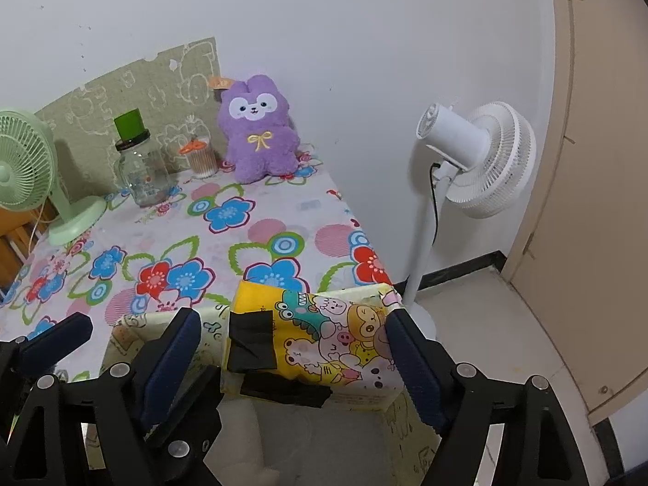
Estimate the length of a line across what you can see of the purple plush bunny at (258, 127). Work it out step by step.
Physical span: about 12.1 cm
Edge pixels: (225, 135), (289, 121)
Span in pixels = sqrt((289 - 225)^2 + (135 - 121)^2) = 66 px
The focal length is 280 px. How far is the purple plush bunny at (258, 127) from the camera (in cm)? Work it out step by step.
Distance from the camera = focal length * physical span / span in pixels = 280 * 12.1 / 66 = 51.3 cm
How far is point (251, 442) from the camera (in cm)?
15.7
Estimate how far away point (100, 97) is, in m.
0.465
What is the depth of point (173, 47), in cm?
44.6
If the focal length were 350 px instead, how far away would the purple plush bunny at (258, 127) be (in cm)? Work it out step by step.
Distance from the camera = focal length * physical span / span in pixels = 350 * 12.1 / 66 = 64.2 cm
